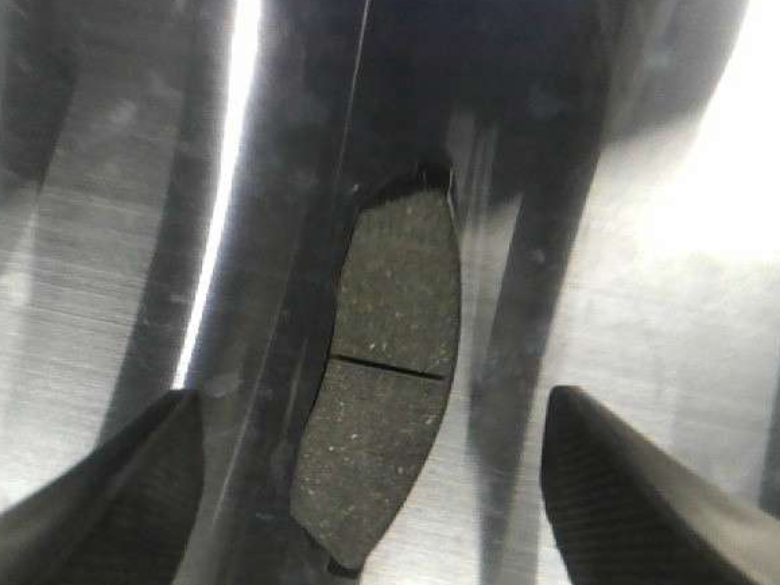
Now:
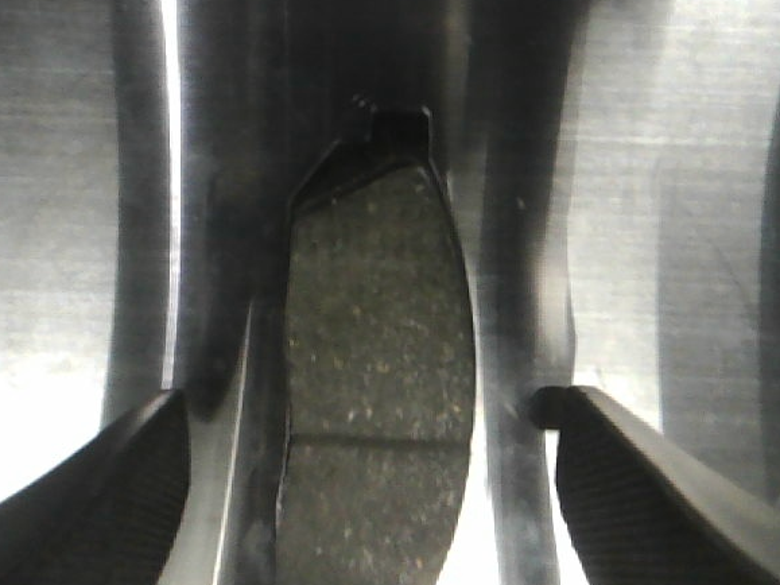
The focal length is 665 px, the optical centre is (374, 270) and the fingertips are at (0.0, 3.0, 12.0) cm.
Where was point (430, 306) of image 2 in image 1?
[435, 277]
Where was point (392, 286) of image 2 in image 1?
[413, 260]
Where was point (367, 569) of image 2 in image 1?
[362, 469]
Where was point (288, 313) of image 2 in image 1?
[345, 268]
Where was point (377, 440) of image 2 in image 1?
[386, 367]
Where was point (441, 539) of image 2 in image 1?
[420, 452]
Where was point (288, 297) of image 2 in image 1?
[347, 258]
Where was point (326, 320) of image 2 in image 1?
[368, 277]
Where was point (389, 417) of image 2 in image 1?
[397, 351]
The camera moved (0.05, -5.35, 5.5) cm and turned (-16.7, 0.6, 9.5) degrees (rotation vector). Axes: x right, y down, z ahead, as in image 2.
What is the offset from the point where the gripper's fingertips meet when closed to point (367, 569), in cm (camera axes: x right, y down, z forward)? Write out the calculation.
In image 1: (362, 469)
Lens distortion: small
Corrected for the turn = (362, 469) rotated by (16.7, -0.6, -9.5) degrees = (372, 270)
Disparity in y = 270 - 569 = -299 px
Pixels from centre = 270 - 270 = 0 px
Depth = (focal length * move down - pixels from centre * move ahead) / disparity = (665 * (-5.35) - 0 * 5.5) / (-299) = (-3557.75 - 0) / (-299) = -3557.75 / (-299) = 11.9 cm
Right of the camera = (x - centre x) * depth / focal length = (367 - 374) * 11.9 / 665 = -0.1 cm
Down from the camera = (y - centre y) * depth / focal length = (569 - 270) * 11.9 / 665 = 5.4 cm
Offset = (right, down, depth) - fingertips = (-0.1, 5.4, 11.9) - (0.0, 3.0, 12.0) = (-0.1, 2.4, -0.1) cm
Between the fingers? no
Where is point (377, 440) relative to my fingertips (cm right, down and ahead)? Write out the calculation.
In image 1: (386, 367)
Lens distortion: small
Corrected for the turn = (386, 367) rotated by (16.7, -0.6, -9.5) degrees = (379, 170)
Disparity in y = 170 - 440 = -270 px
Pixels from centre = 170 - 270 = -100 px
Depth = (focal length * move down - pixels from centre * move ahead) / disparity = (665 * (-5.35) - (-100) * 5.5) / (-270) = (-3557.75 - (-550)) / (-270) = -3007.75 / (-270) = 11.1 cm
Right of the camera = (x - centre x) * depth / focal length = (377 - 374) * 11.1 / 665 = 0.1 cm
Down from the camera = (y - centre y) * depth / focal length = (440 - 270) * 11.1 / 665 = 2.8 cm
Offset = (right, down, depth) - fingertips = (0.1, 2.8, 11.1) - (0.0, 3.0, 12.0) = (0.1, -0.2, -0.9) cm
Between the fingers? yes
